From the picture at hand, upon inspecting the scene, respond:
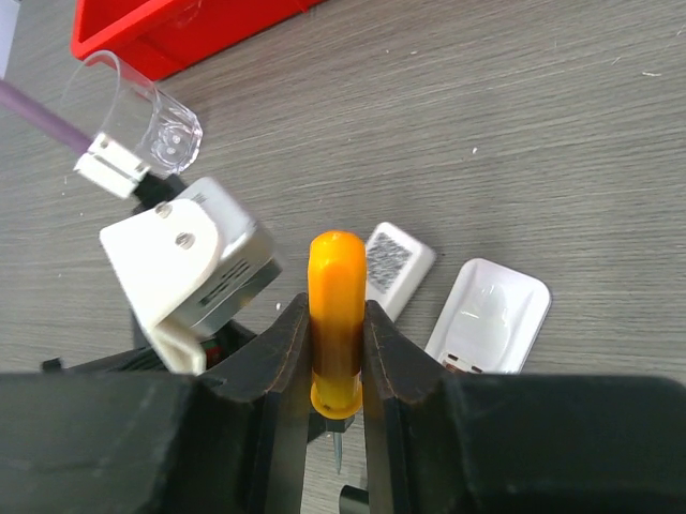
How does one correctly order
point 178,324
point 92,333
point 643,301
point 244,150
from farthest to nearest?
point 92,333 > point 244,150 > point 643,301 > point 178,324

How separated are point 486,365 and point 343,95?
21.6 centimetres

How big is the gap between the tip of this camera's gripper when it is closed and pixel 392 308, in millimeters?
105

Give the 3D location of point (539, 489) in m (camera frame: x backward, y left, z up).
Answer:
(-0.028, -0.013, -0.016)

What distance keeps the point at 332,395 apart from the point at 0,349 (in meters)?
0.557

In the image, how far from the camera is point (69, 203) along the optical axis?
0.483 metres

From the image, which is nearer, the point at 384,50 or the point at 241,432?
the point at 241,432

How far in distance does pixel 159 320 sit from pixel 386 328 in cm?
6.7

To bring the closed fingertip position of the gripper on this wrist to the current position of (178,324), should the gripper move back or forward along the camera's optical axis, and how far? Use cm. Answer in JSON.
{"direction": "back", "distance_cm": 1.8}

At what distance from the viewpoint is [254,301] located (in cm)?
32.1

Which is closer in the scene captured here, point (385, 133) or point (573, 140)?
point (573, 140)

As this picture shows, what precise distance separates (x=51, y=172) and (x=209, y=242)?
521mm

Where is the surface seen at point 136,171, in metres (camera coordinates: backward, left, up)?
(-0.141, 0.071, 0.029)

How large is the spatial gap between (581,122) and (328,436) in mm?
241

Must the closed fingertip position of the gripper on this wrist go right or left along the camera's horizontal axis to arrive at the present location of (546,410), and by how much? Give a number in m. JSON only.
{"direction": "right", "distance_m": 0.018}

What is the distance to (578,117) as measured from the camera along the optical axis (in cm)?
23.1

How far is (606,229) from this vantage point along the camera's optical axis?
21.5 centimetres

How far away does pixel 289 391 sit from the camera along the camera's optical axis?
7.3cm

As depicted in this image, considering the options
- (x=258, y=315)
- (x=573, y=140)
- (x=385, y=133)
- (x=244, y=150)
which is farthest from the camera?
(x=244, y=150)

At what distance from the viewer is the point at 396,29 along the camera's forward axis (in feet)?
0.993

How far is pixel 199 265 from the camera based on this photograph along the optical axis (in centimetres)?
12.4

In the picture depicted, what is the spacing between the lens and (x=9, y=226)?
55.1 centimetres

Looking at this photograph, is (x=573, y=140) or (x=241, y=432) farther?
(x=573, y=140)

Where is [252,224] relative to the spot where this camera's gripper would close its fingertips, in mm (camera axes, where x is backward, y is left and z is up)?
(19, 26, 28)

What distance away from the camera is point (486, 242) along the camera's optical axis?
0.799 ft

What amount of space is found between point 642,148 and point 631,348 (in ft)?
0.335

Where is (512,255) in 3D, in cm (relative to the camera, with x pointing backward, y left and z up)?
(-23.5, -9.5, 0.1)
